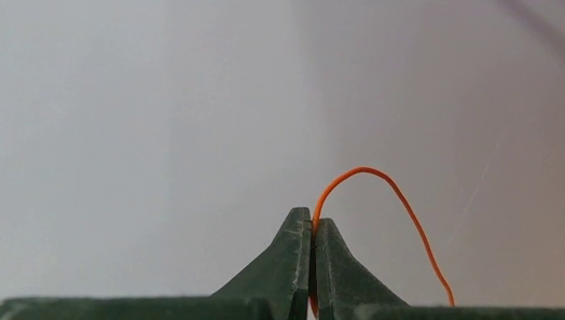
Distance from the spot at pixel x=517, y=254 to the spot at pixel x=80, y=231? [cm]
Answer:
approximately 51.7 cm
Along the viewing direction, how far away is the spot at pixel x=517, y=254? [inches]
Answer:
approximately 22.8 in
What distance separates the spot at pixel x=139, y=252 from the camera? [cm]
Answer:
approximately 48.3 cm
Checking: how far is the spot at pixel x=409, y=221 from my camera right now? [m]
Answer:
approximately 0.549 m
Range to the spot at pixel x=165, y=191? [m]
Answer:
approximately 0.490 m
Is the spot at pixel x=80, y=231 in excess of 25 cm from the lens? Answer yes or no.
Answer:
yes
